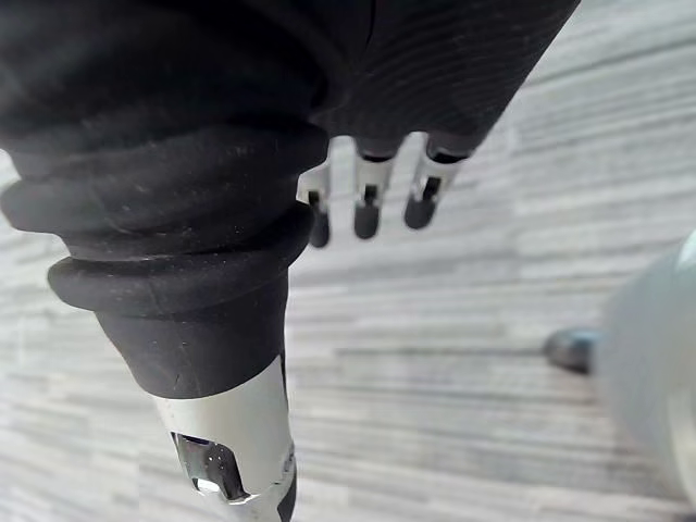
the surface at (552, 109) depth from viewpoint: 48.3 cm
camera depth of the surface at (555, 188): 47.3 cm
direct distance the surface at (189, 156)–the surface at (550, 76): 62.1 cm
